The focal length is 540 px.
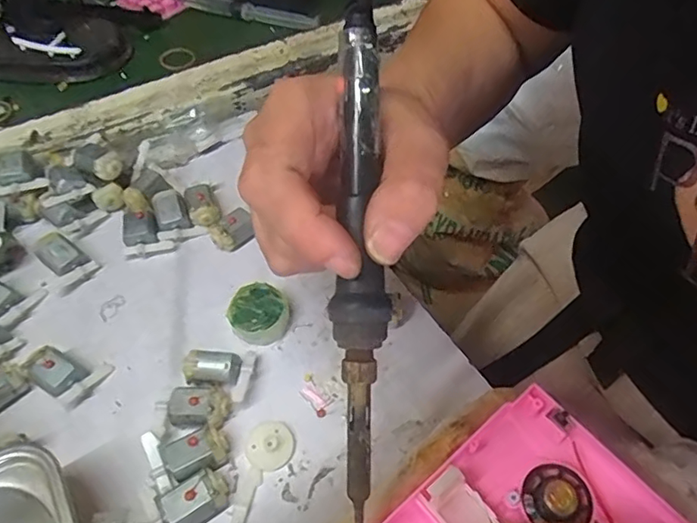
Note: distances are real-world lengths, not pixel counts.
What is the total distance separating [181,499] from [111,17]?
1.457ft

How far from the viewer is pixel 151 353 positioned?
0.312 m

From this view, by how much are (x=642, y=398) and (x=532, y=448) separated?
0.143 metres

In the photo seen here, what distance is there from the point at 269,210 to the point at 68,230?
0.238 m

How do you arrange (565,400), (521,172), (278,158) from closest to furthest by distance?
(278,158) < (565,400) < (521,172)

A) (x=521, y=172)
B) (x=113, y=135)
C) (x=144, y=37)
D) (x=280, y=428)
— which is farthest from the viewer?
(x=521, y=172)

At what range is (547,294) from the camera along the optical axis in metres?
0.405

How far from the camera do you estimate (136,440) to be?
0.934 feet

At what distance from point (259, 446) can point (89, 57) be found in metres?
0.368

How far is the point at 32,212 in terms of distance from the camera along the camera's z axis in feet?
1.194

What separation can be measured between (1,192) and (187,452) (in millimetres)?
221

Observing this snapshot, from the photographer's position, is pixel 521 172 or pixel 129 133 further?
pixel 521 172

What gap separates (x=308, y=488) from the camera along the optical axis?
0.868 feet

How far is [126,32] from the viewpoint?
0.491 metres

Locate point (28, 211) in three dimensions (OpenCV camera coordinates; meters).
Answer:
(-0.206, -0.032, 0.365)

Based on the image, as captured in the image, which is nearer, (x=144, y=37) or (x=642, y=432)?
(x=642, y=432)

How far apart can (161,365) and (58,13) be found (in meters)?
0.379

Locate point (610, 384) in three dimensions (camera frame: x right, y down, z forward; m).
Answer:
(0.173, 0.081, 0.348)

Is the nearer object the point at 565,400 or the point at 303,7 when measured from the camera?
the point at 565,400

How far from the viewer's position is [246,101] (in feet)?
1.465

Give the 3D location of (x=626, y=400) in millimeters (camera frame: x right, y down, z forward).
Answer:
(179, 89, 337)

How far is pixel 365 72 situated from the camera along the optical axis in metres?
0.193

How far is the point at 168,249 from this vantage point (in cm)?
35.4
